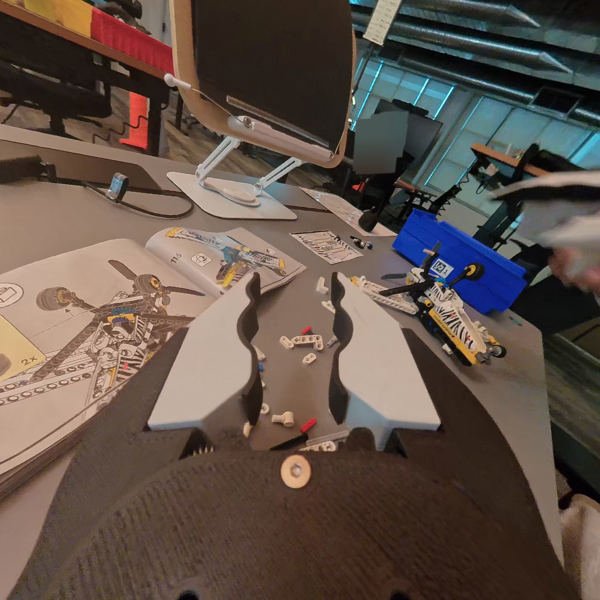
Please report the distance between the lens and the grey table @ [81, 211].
~28.0 cm
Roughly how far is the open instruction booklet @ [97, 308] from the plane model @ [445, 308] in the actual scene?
~39.8 cm
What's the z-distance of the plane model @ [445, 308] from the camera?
~36.3 cm
